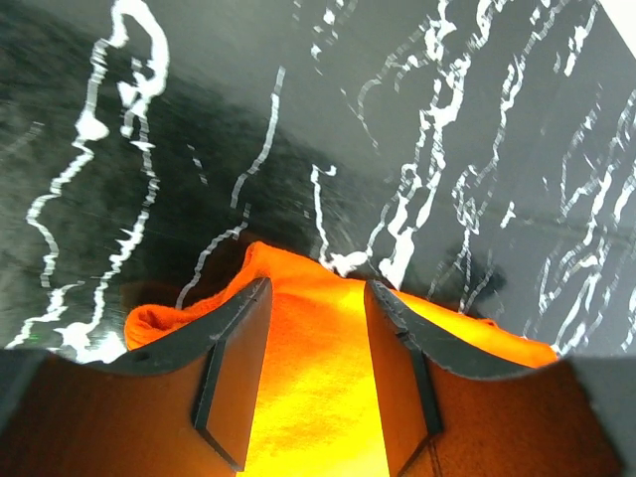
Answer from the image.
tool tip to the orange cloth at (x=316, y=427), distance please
Approximately 3.1 inches.
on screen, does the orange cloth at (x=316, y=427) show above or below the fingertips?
Below.
